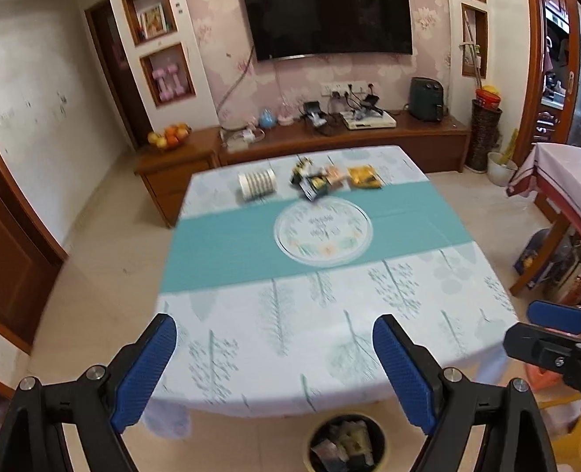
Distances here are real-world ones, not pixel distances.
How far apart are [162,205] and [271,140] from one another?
0.78m

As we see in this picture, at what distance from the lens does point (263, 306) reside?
442 millimetres

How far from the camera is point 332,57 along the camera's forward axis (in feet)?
4.95

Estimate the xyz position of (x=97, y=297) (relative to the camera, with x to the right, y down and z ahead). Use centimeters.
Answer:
(-117.0, 36.8, 131.4)

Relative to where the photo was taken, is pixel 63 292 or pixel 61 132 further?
pixel 61 132

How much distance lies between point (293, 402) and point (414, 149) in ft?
5.71

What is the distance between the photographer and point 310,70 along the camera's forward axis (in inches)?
61.68

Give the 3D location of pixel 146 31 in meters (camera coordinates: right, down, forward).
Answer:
(-0.854, -1.289, 1.139)

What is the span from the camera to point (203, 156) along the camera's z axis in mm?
1365

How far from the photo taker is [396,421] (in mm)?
749

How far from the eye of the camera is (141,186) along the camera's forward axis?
86.07 inches

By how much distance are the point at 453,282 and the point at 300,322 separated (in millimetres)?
288

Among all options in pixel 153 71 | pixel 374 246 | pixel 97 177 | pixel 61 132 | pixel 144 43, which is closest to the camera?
pixel 374 246

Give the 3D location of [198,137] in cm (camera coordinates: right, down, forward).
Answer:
(-55.2, -60.8, 151.0)

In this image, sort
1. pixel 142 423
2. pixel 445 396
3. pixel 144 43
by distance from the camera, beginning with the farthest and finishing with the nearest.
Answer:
pixel 144 43, pixel 142 423, pixel 445 396

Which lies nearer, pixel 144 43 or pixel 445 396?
pixel 445 396

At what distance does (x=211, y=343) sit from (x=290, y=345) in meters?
0.13

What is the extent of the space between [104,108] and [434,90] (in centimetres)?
325.0

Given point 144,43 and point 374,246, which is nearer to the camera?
point 374,246

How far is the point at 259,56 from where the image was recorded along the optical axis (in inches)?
55.53

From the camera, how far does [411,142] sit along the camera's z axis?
62.51 inches

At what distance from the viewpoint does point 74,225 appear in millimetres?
1826

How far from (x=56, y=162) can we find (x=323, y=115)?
221.2cm
